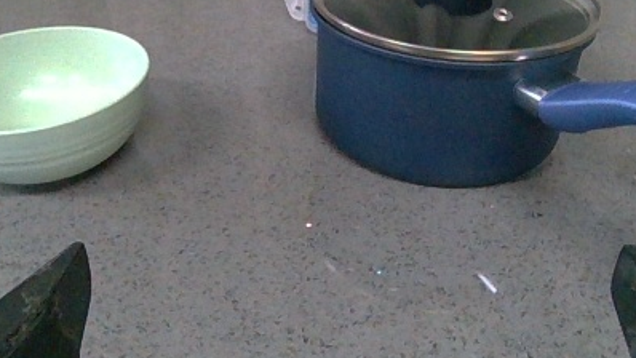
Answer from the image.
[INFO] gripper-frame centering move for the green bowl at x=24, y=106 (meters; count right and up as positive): (-0.18, -0.13)
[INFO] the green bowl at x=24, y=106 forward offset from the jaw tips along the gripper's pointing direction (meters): 0.29
